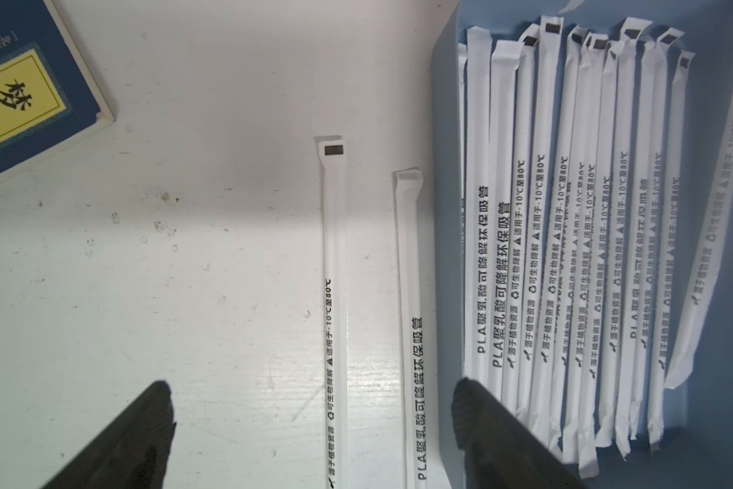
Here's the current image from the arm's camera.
(1) Lining up with the grey-blue storage box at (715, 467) — what's the left/right and up/down move for the gripper?
Solution: Right 0.231 m / down 0.128 m.
(2) How far to go forward till I'm level with the grey-blue storage box?
Solution: ~0.049 m.
